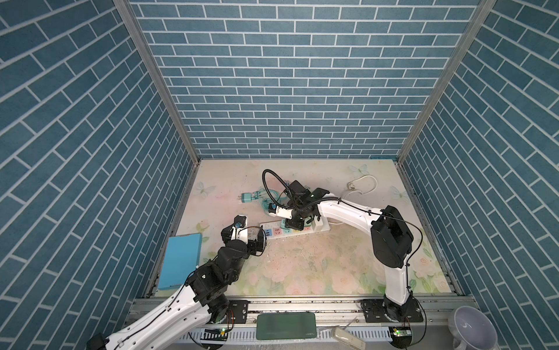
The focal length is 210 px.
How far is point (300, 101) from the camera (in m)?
1.002
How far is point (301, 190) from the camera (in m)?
0.731
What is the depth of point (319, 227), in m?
0.899
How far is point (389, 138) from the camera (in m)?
1.174
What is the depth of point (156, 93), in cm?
92.5
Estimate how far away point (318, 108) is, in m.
1.028
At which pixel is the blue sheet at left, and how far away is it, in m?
(181, 256), 0.850 m
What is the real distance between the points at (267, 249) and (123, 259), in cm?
50.3
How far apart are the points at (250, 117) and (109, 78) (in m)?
0.546
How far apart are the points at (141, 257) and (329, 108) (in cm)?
101.0
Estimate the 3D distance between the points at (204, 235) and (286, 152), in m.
0.617
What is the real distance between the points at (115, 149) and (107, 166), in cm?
6.7
